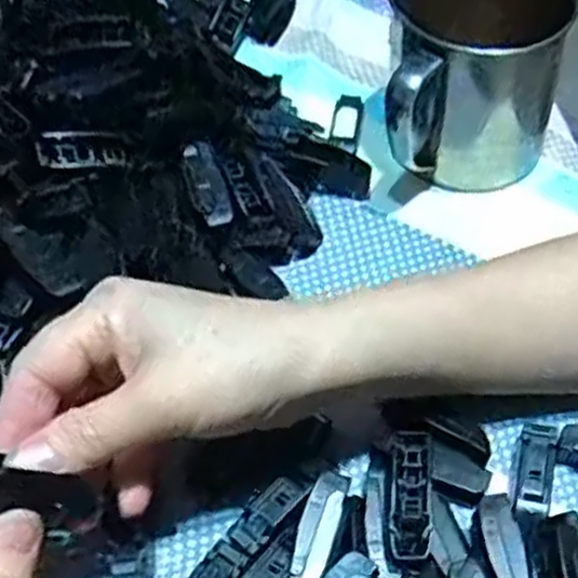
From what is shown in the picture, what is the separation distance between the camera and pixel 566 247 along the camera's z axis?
0.333 m

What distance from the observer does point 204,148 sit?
428 millimetres

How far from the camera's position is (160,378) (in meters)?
0.269

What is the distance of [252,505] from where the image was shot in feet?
1.073

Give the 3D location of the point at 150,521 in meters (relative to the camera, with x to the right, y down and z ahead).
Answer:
(-0.058, 0.100, 0.337)

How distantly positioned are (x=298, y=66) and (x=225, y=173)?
0.127 m

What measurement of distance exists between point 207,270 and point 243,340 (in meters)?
0.137

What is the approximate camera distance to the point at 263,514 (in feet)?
1.057

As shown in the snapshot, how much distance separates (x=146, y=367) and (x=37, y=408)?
0.138 feet

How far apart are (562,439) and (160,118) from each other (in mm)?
250

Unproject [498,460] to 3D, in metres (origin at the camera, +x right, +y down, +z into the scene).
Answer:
(0.095, 0.078, 0.341)

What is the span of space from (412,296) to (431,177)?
0.152 meters

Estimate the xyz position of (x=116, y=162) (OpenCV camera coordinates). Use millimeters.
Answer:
(-78, -55, 414)

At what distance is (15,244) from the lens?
0.377 meters

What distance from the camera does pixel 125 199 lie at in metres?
0.408

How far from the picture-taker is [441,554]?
11.78 inches

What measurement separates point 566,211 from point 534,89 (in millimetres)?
66

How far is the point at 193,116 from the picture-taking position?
43.4 centimetres
